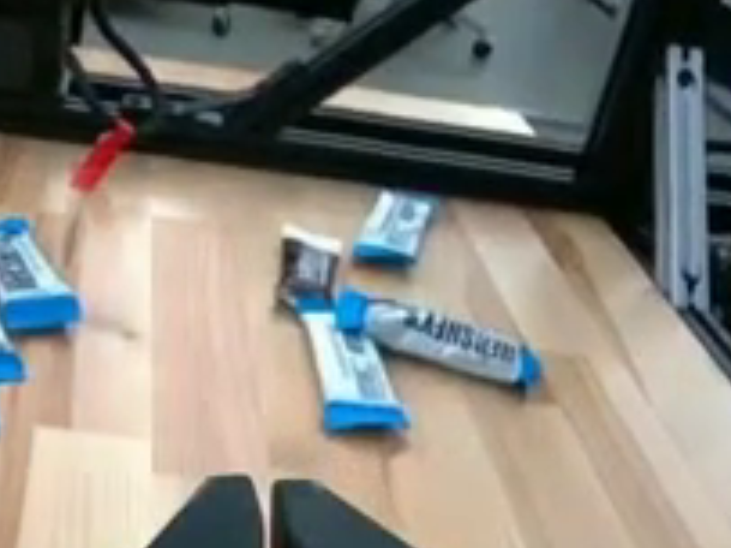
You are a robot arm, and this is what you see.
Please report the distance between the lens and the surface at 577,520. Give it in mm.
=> Around 447 mm
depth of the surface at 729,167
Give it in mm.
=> Around 816 mm
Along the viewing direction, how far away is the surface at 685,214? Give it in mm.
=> Around 670 mm
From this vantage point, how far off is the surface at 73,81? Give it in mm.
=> Around 672 mm
